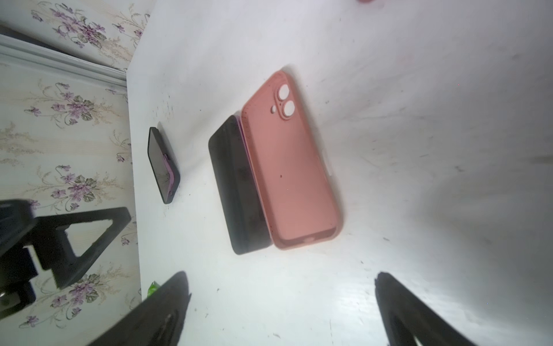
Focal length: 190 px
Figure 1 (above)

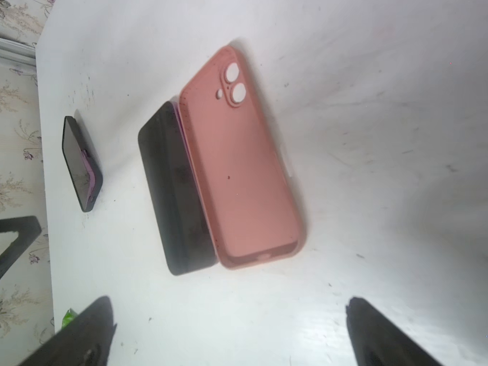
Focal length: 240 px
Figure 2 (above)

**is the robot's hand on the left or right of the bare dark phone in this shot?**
right

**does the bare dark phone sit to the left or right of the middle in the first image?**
left

